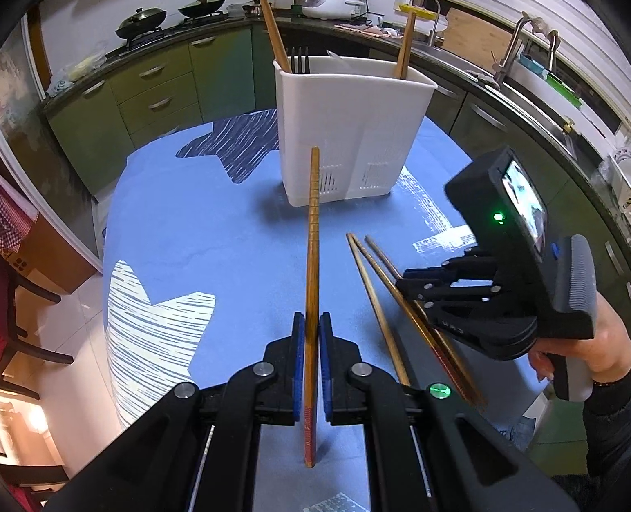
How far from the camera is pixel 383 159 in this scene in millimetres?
249

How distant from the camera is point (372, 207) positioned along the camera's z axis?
11.80 inches

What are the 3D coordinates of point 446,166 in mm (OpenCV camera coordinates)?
(221, -151, 365)

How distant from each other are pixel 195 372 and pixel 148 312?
8.3cm

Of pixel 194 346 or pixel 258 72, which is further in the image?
pixel 258 72

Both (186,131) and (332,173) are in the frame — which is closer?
(332,173)

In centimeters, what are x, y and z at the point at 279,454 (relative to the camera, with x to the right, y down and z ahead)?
(-2.9, 16.5, 16.0)

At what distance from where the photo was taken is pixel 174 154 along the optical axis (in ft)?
1.103

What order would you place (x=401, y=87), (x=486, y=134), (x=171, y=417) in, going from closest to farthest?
(x=171, y=417)
(x=401, y=87)
(x=486, y=134)

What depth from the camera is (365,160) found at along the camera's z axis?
24.6 centimetres

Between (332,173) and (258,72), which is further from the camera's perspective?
(258,72)

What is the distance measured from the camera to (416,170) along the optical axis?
348mm

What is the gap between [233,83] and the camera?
1.291m

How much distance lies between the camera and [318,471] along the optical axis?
0.153m

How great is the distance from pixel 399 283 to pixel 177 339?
0.221 metres

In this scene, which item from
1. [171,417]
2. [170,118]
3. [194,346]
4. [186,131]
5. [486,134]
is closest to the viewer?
[171,417]

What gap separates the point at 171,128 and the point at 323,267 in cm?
157.8

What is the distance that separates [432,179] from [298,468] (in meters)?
0.400

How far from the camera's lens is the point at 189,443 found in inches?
1.84

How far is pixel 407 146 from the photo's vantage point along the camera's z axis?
23.9 cm

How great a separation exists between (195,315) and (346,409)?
19.5 centimetres

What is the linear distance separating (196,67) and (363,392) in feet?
5.399

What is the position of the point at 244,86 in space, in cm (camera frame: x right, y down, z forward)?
(-47.0, -114.3, 136.6)
